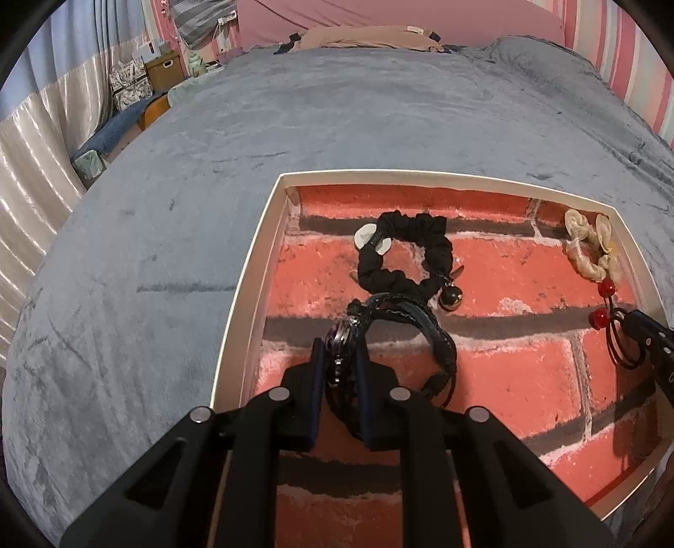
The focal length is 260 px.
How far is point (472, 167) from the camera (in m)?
0.22
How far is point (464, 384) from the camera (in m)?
0.12
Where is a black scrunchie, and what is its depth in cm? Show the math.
Location: (424, 231)
Edge pixels: (362, 247), (452, 262)
Apparent size = √((452 − 362)² + (262 − 247)²) = 91 px
Real size ≈ 5.7 cm
Distance = focal length × real size / apparent size = 260 × 5.7 / 91 = 16.3 cm
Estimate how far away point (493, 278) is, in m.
0.15
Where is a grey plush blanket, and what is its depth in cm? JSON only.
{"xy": [155, 291], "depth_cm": 16.2}
